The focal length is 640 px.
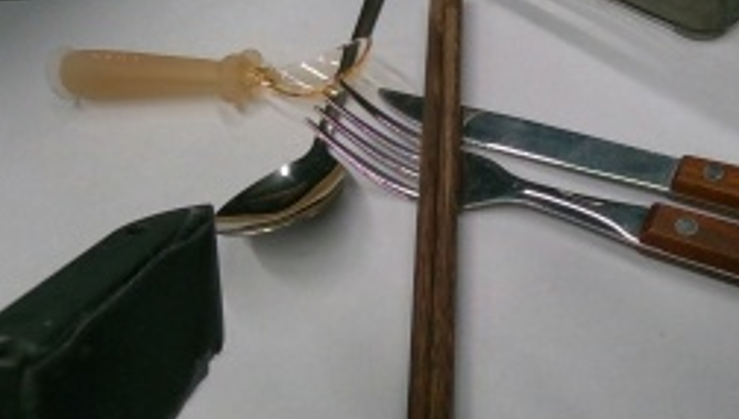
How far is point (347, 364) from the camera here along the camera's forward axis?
0.539ft

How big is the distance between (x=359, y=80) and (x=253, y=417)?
4.90 inches

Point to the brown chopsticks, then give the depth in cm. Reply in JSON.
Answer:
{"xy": [435, 253], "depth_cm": 17.3}

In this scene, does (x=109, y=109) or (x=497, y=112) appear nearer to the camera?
(x=497, y=112)

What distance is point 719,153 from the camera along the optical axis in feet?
0.58

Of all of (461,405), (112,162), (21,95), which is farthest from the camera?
(21,95)

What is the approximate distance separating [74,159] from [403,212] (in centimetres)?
12.8

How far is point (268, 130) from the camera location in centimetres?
23.0

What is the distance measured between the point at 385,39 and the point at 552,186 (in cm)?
10.3

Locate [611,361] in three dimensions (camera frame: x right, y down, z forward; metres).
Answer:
(0.058, 0.036, 0.147)

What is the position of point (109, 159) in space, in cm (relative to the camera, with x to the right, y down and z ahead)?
(-9.1, -1.8, 24.0)

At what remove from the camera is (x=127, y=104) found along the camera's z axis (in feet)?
0.85

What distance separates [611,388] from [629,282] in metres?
0.03

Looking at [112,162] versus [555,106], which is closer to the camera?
[555,106]

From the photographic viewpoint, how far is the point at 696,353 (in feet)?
0.47

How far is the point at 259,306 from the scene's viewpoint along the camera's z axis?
18.3 cm

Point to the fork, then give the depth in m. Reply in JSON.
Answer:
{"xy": [485, 183], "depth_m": 0.187}

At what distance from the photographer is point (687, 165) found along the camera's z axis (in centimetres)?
16.6

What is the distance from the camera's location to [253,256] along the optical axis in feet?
0.64
